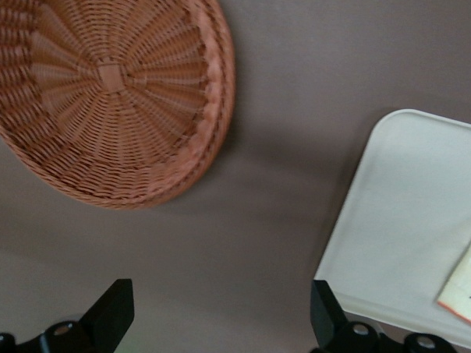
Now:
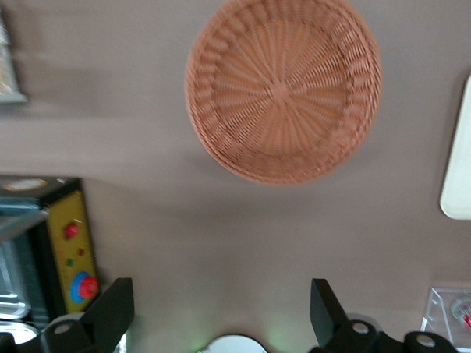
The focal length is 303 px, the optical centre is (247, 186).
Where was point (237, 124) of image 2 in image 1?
[56, 106]
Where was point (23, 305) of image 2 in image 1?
out of view
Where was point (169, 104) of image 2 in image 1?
out of view
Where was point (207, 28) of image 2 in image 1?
out of view
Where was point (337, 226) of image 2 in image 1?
[180, 272]
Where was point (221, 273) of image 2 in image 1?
[38, 288]
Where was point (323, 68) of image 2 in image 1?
[172, 55]
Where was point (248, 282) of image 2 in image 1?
[70, 308]
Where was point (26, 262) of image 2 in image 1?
out of view
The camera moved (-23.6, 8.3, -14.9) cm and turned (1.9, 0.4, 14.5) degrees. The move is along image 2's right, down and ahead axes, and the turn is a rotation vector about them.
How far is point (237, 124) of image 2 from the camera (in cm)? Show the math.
In image 1: (56, 106)
Lens distortion: small
Corrected for the turn = (56, 106) rotated by (-1.9, -0.4, -14.5) degrees = (41, 167)
Parallax in x = 41 - 237 = -196 px
Pixels from centre = 41 - 247 = -206 px
Depth = (focal length · move right - pixels from centre · move ahead) / parallax = (303 · (-23.6) - (-206) · (-14.9)) / (-196) = (-7150.8 - 3069.4) / (-196) = -10220.2 / (-196) = 52.1 cm
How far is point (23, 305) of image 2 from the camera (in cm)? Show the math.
In image 1: out of view, so can't triangulate
Estimated depth ≈ 50.1 cm
